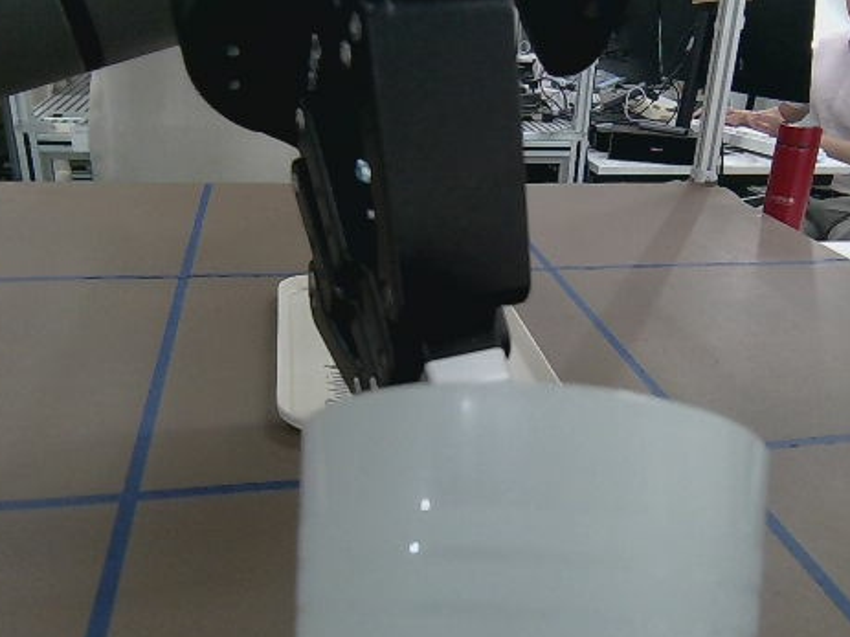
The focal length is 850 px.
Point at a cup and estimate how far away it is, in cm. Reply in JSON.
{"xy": [531, 560], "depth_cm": 13.6}
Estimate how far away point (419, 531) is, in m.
0.14
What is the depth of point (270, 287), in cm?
87.0
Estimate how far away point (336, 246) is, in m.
0.22
